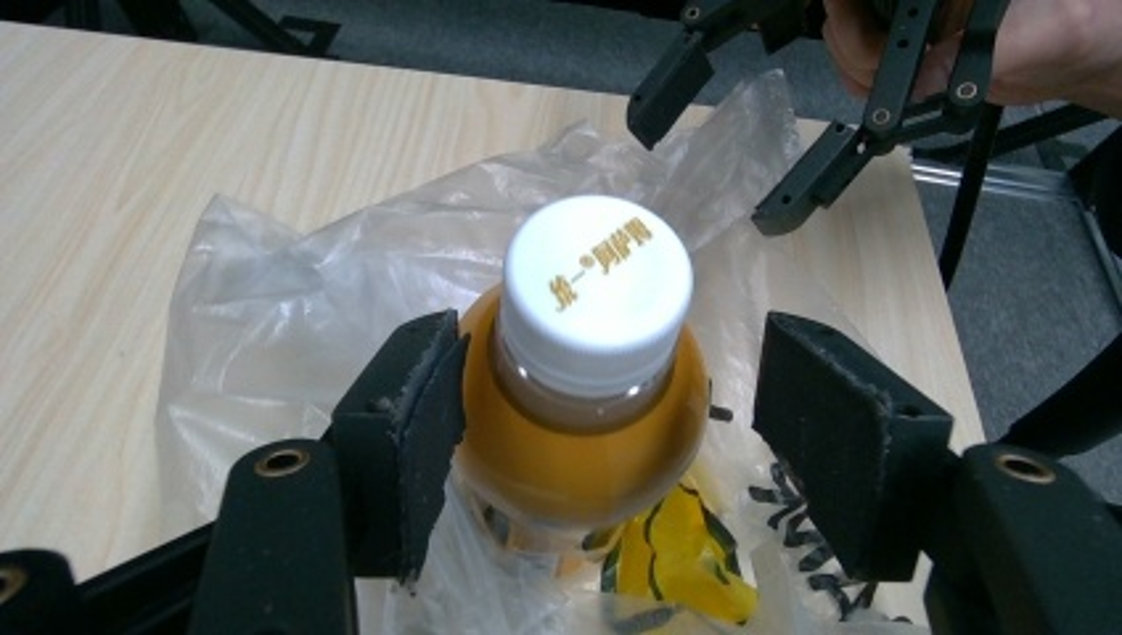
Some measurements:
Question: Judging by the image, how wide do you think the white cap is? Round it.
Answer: 0.03 m

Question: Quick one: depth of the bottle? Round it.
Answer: 0.08 m

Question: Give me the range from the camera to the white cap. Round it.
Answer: 0.09 m

